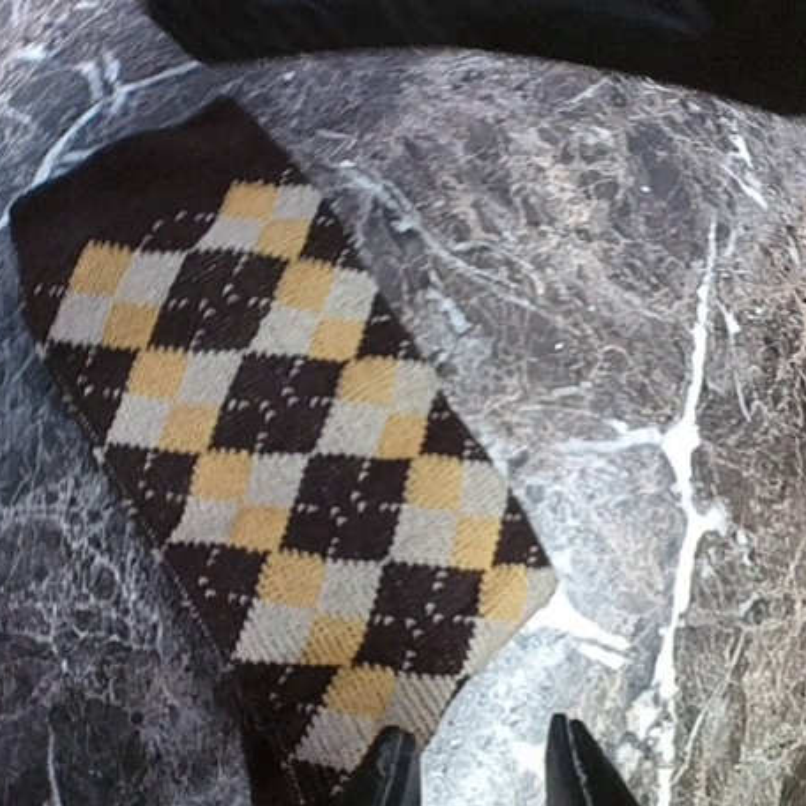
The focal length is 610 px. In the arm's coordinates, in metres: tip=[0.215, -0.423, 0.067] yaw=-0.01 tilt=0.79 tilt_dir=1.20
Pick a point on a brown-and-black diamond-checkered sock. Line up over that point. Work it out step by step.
Brown-and-black diamond-checkered sock: at (326, 513)
Where the gripper would land: (430, 713)
Gap right in the image ≈ -0.022 m
Gap up in the image ≈ 0.044 m
Image right, in the arm's axes = (cos(yaw), sin(yaw)) = (cos(-0.01), sin(-0.01)) = (1.000, -0.010)
Image up, in the arm's axes = (-sin(yaw), cos(yaw)) = (0.010, 1.000)
Move = gap right × image right + gap up × image up = -0.022 × (1.000, -0.010) + 0.044 × (0.010, 1.000) = (-0.022, 0.044) m
Target = tip + move = (0.215, -0.423) + (-0.022, 0.044) = (0.193, -0.379) m
Distance to move = √((-0.022)² + 0.044²) = 0.049 m
Lined up to begin with (within 0.02 m)? 0.049 ≥ 0.02, so no
